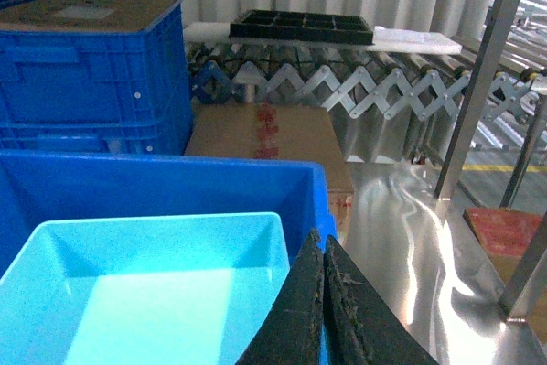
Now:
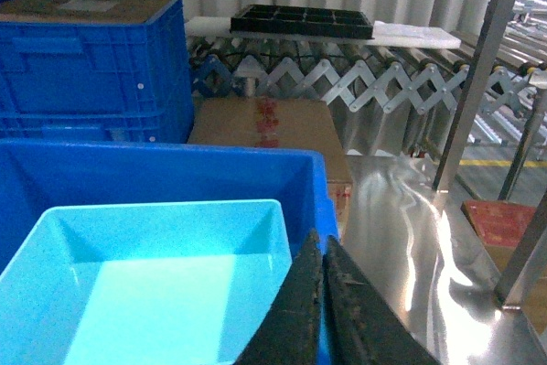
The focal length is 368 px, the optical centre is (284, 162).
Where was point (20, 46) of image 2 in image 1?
[15, 55]
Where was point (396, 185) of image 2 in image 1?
[397, 192]
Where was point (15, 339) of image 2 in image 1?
[4, 361]
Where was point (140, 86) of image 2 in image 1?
[137, 95]
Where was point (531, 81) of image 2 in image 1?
[534, 87]
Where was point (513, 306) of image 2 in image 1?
[518, 319]
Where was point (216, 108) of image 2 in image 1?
[215, 115]
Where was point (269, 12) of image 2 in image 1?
[269, 17]
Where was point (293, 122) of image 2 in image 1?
[293, 129]
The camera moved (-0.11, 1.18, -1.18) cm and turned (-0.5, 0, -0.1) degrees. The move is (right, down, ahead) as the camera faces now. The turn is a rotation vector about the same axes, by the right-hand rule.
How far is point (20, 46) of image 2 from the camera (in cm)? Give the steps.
In image 1: (15, 55)
Lens distortion: small
Without the rotation = (15, 55) rotated by (0.5, 0, 0.1) degrees = (14, 51)
Shift in x = 14 - 20 = -6 px, too small to triangulate
Depth ≈ 58.7 cm
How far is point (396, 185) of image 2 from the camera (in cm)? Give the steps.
In image 1: (397, 192)
Lens distortion: small
Without the rotation = (397, 192) rotated by (0.5, 0, 0.1) degrees = (397, 189)
Shift in y = 189 - 185 = 4 px, too small to triangulate
Depth ≈ 107.0 cm
